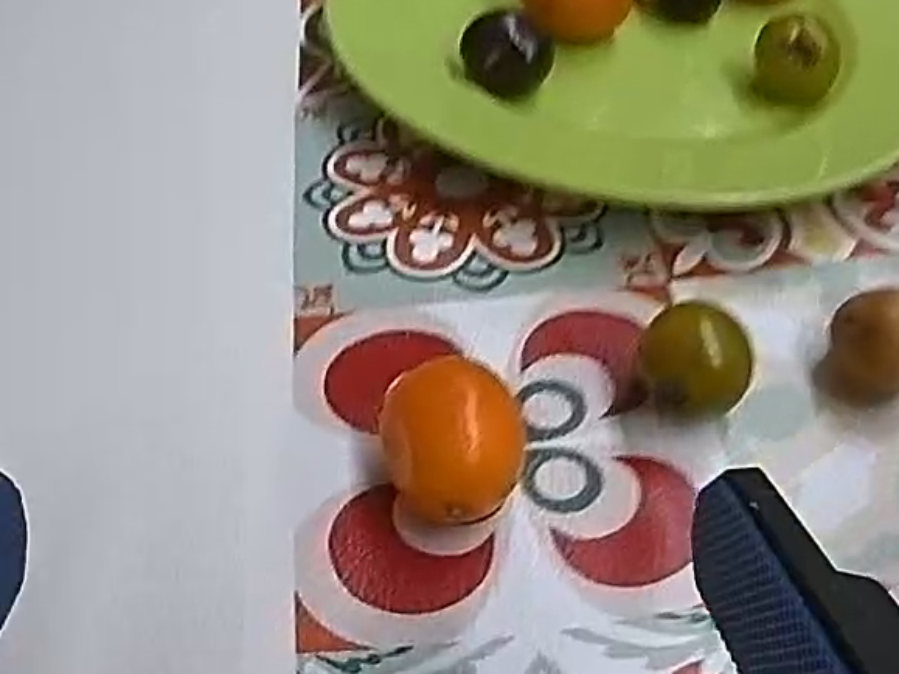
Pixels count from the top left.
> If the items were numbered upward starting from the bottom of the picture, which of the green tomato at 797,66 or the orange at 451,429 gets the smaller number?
The orange
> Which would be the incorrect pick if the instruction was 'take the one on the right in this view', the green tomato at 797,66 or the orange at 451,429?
The orange
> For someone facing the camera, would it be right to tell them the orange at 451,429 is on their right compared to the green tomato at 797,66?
Yes
